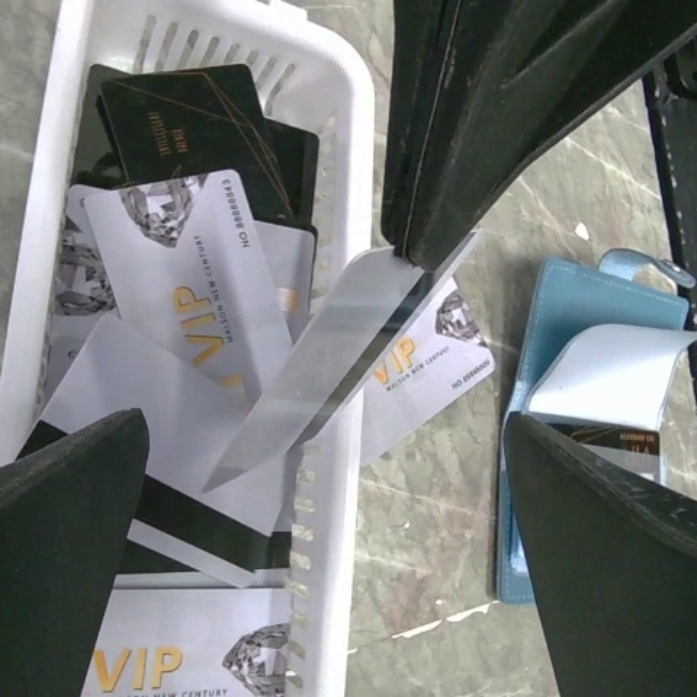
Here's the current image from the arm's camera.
If a banner gradually covered the image from the bottom up, which of the black card at <185, 115> or the white card at <437, 362> would be hidden first?
the white card

Would the black card at <185, 115> be on the left or right hand side of a person looking over the camera's shoulder?
left

If the black card at <185, 115> were stacked directly on top of the white card at <437, 362>, which way would the black card at <185, 115> have to shift sideways in the image: right or left?
right

